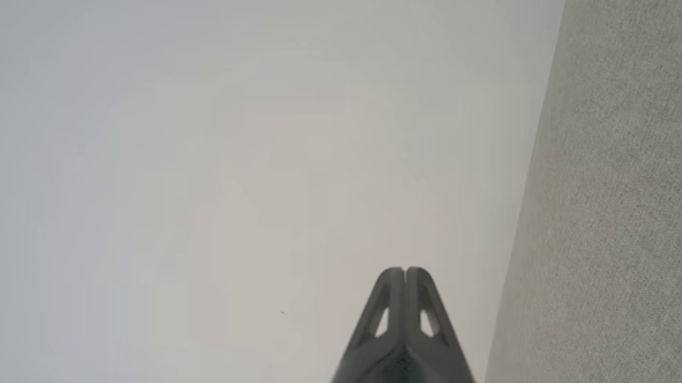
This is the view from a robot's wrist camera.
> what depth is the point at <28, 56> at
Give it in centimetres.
About 49.2 centimetres
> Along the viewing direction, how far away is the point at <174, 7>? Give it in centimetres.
About 47.4 centimetres
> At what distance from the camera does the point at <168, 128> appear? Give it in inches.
About 20.4 inches
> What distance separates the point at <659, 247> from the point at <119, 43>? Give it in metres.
About 0.518 metres
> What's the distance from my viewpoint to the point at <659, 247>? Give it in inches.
About 7.4 inches
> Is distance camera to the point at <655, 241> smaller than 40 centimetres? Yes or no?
Yes
